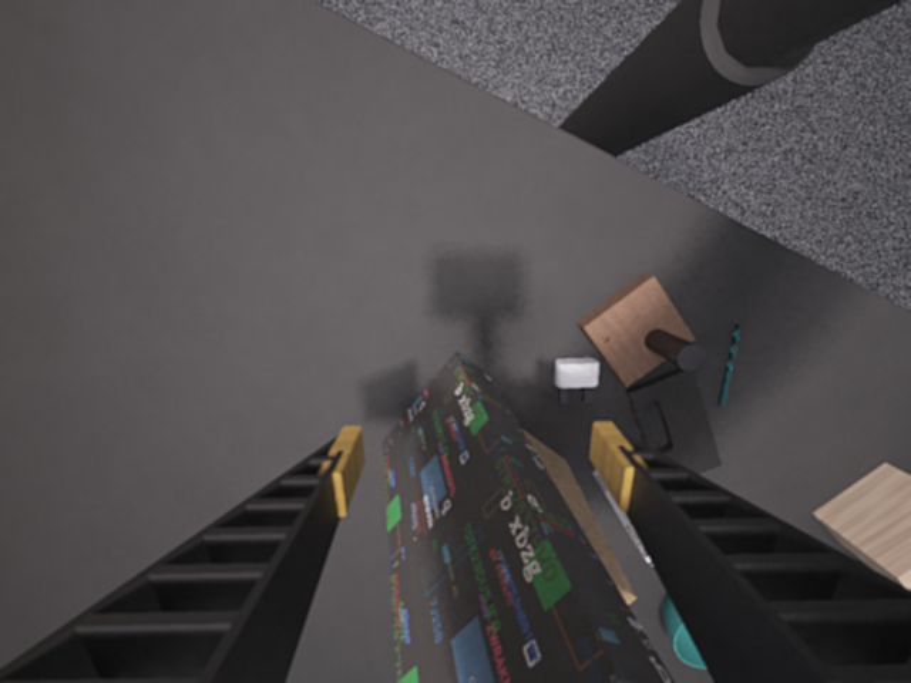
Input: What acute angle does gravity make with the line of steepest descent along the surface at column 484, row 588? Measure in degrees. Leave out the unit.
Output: 15
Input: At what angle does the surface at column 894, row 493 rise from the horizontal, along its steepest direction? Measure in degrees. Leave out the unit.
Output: 90
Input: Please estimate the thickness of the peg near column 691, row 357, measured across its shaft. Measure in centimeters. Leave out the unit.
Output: 2
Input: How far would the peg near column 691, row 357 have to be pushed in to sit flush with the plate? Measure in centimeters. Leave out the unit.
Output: 5
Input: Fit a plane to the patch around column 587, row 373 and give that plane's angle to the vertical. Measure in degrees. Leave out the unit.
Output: 89
